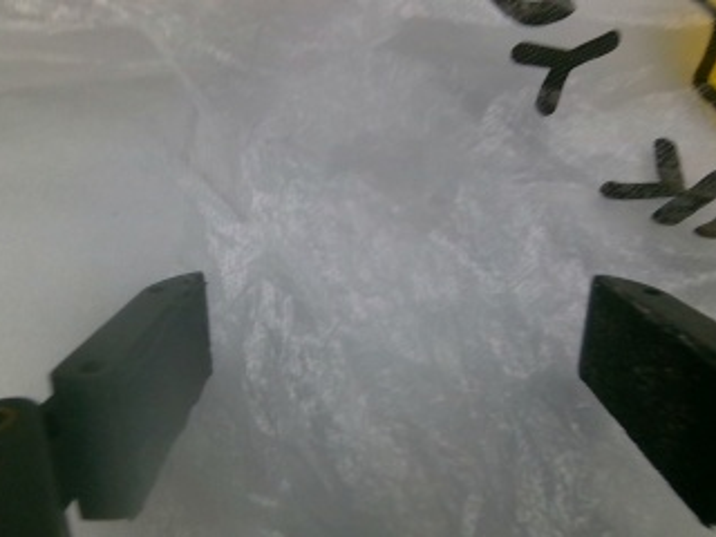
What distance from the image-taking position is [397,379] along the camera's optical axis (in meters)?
0.118

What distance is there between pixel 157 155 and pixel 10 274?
51 millimetres

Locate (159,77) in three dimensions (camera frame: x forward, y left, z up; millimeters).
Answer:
(151, 62, 60)

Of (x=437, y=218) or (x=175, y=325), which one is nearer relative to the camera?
(x=175, y=325)

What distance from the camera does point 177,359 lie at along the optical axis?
0.268 feet

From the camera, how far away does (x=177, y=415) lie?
0.082 m

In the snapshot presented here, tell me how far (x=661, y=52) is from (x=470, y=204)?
7.9cm

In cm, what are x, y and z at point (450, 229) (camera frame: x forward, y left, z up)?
(13.1, -2.5, 1.0)

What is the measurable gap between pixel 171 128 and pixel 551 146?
0.111 metres

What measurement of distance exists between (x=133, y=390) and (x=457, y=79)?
0.127 metres

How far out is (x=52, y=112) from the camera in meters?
0.147

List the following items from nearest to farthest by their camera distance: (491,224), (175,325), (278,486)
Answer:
(175,325), (278,486), (491,224)

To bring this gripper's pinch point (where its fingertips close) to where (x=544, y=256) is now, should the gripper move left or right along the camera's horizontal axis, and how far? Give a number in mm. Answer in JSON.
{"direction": "right", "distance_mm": 42}

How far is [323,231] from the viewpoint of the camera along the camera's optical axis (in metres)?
0.130

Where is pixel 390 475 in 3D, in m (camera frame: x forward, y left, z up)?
(0.111, -0.007, -0.047)

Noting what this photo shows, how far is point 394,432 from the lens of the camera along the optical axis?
0.114m

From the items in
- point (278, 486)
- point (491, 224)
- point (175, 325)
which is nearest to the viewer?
point (175, 325)

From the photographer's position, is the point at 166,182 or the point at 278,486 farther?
the point at 166,182

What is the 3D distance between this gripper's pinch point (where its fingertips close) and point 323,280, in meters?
0.020

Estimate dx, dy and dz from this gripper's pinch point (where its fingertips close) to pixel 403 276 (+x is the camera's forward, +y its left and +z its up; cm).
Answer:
(1.3, -0.5, 0.4)

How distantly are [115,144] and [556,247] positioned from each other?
5.07 inches

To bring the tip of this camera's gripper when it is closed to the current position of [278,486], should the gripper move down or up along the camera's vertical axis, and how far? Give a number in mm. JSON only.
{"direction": "down", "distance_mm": 43}

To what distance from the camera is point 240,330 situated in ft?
0.374

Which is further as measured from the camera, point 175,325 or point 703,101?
point 703,101

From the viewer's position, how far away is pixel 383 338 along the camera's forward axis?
0.120 meters

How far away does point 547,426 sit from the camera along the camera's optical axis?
0.378 ft

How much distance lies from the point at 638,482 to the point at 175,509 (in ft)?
0.316
